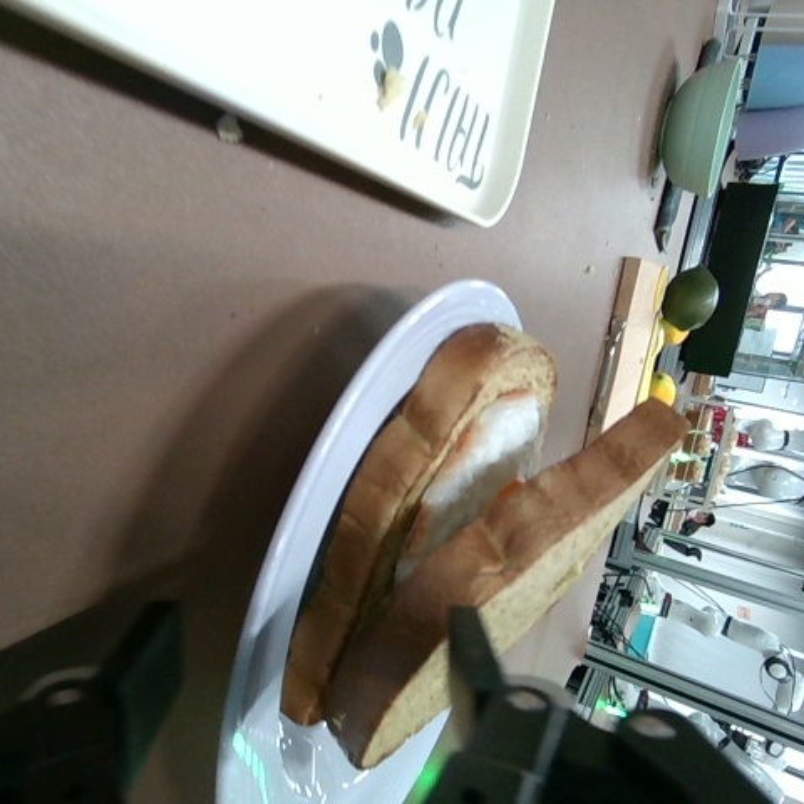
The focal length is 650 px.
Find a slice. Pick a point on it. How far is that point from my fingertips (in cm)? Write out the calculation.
Where the fingertips would meet: at (314, 654), depth ≈ 16.4 cm
Slice: at (511, 561), depth ≈ 17.6 cm
Ahead = object depth - fingertip depth = 17.6 - 16.4 = 1.2 cm
Right of the fingertips ≈ 5.3 cm
Down from the fingertips ≈ -2.1 cm
Straight-line distance = sqrt(ahead^2 + right^2 + down^2) = sqrt(1.2^2 + 5.3^2 + (-2.1)^2) = 5.8 cm
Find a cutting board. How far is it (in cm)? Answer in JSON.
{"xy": [627, 367], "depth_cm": 74.5}
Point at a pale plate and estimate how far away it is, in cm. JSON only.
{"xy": [277, 761], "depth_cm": 17.6}
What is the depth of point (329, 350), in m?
0.207
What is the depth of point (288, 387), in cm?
19.2
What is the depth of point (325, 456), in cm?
14.9
